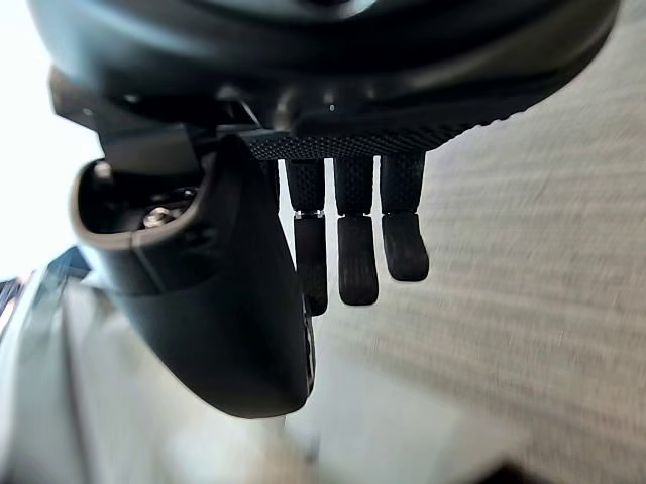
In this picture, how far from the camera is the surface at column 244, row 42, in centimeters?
Roughly 4.4 centimeters from the viewpoint.

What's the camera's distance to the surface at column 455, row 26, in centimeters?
Estimated at 4.5 centimeters.

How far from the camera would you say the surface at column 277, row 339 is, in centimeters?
Approximately 6.4 centimeters.

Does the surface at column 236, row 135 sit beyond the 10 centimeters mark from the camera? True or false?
false

